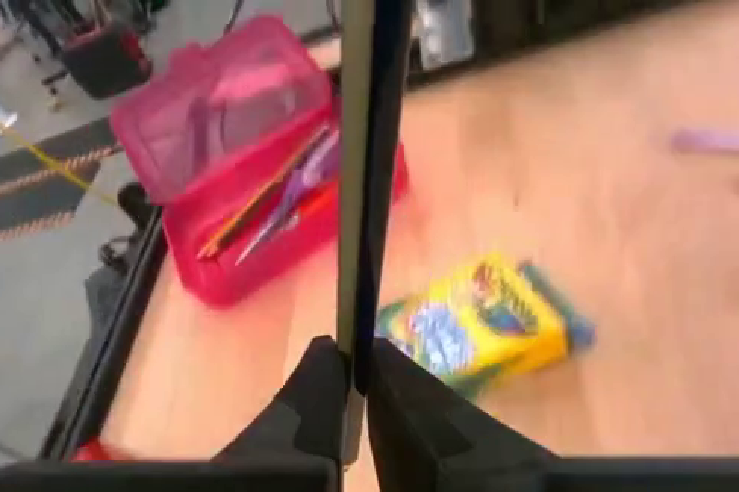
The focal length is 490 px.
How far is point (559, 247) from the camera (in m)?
0.314
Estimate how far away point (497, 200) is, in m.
0.360
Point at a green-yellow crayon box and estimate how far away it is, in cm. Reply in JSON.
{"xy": [491, 324], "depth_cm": 27.2}
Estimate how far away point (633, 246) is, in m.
0.294
